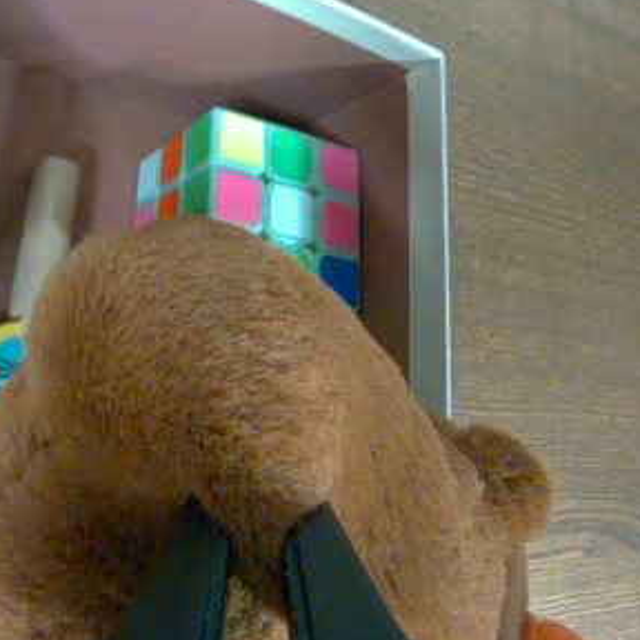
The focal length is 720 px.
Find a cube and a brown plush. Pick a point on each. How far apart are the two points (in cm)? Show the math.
Cube: pixel (245, 172), depth ≈ 21.7 cm
Brown plush: pixel (205, 387), depth ≈ 9.2 cm
Offset in the image plane ≈ 4.4 cm
Depth offset = 21.7 - 9.2 = 12.5 cm
Straight-line distance = sqrt(offset in the image plane^2 + depth offset^2) = sqrt(4.4^2 + 12.5^2) = 13.3 cm
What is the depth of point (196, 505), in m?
0.085
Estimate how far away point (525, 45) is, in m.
0.416
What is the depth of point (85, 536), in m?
0.094
